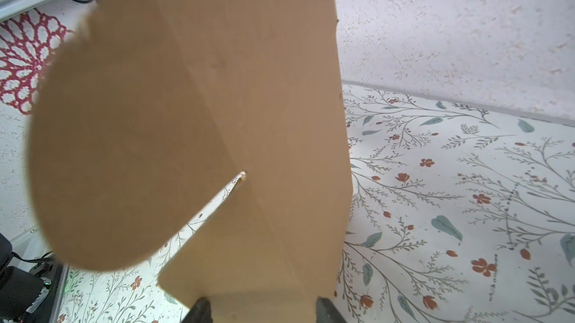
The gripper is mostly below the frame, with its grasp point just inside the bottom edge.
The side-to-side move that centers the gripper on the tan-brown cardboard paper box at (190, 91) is 0.02 m to the left.
